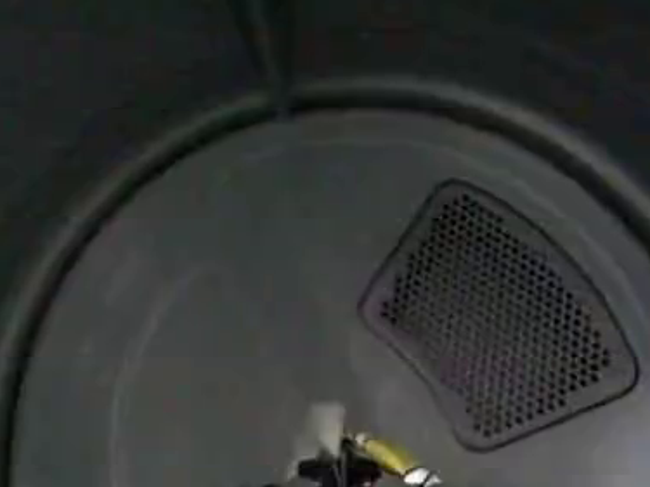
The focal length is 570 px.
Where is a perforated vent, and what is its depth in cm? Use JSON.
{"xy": [484, 305], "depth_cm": 45.2}
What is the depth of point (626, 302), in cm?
43.0
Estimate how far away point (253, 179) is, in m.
0.487
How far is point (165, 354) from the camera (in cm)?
48.0
